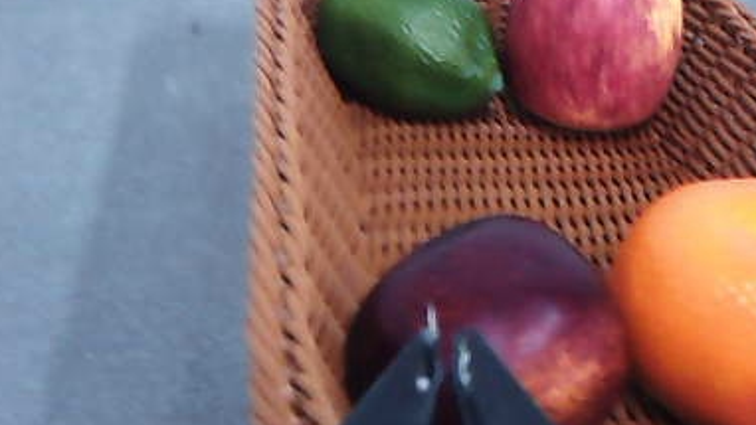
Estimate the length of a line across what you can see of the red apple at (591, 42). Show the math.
True span ≈ 6.7 cm
Opposite edges: (506, 37), (680, 49)
Span in pixels = √((680 - 506)² + (49 - 37)²) = 174 px
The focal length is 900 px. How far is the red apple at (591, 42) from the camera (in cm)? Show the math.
Depth = focal length × true span / span in pixels = 900 × 6.7 / 174 = 34.7 cm
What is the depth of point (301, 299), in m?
0.20
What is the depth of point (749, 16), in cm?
36.2
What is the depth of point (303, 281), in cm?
21.0
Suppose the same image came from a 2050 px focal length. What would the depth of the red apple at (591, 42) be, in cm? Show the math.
Depth = focal length × true span / span in pixels = 2050 × 6.7 / 174 = 78.9 cm
